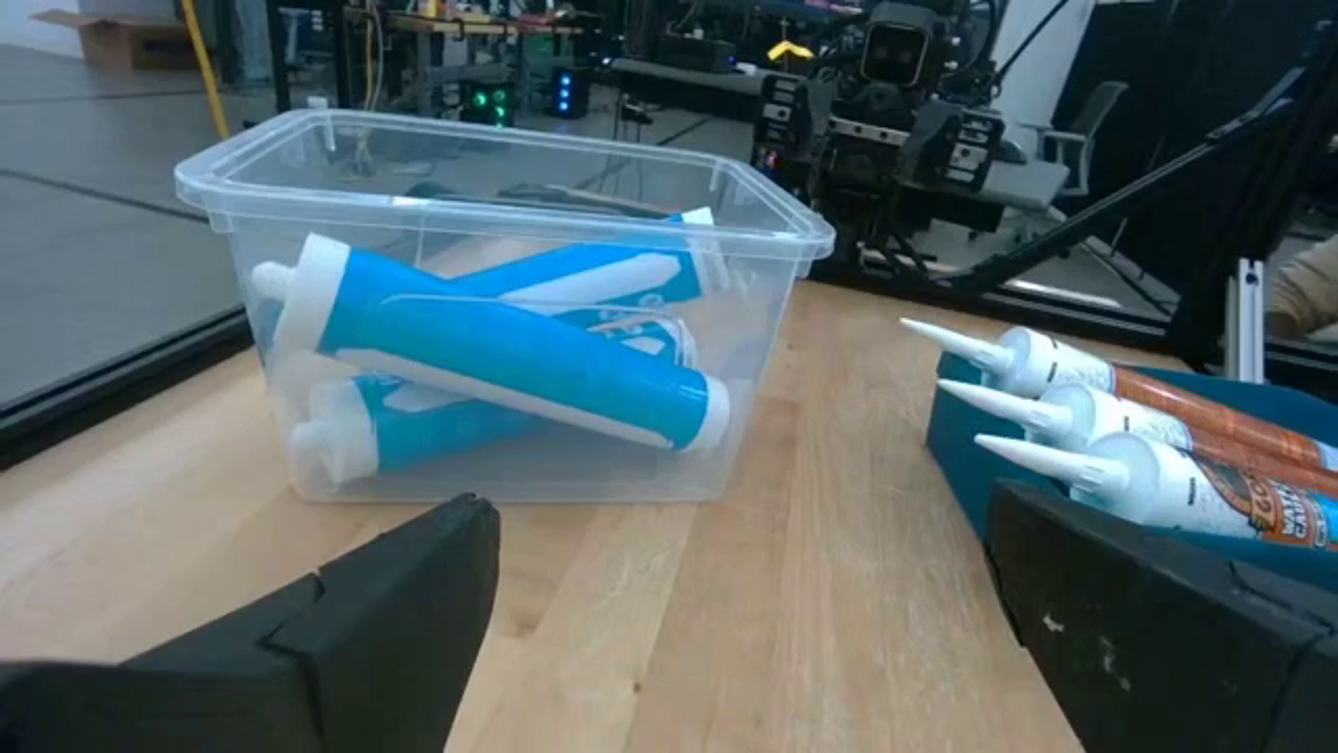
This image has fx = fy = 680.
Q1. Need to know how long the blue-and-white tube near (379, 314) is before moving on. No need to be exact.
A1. Roughly 8 inches.

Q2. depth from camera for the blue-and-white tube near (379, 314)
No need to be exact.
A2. Roughly 10 inches.

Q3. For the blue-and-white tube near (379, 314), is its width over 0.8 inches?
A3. Yes.

